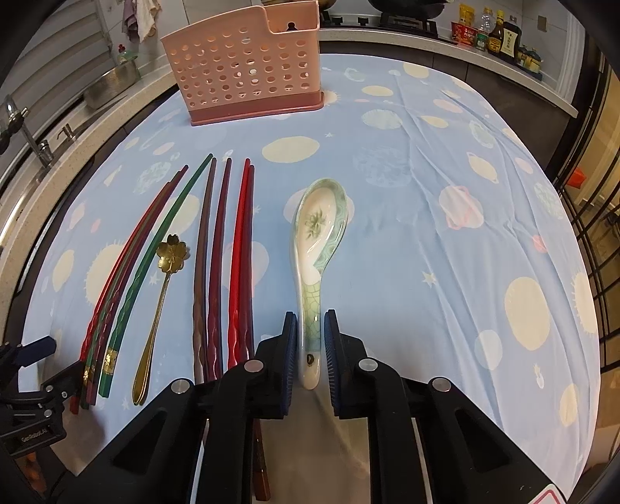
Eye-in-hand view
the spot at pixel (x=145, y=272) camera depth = 15.1 centimeters
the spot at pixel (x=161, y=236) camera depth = 16.6 centimeters
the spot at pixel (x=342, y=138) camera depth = 20.9 centimeters
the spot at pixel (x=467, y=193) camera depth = 16.4 centimeters
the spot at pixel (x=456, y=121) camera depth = 22.8 centimeters
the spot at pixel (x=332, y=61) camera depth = 33.7 centimeters
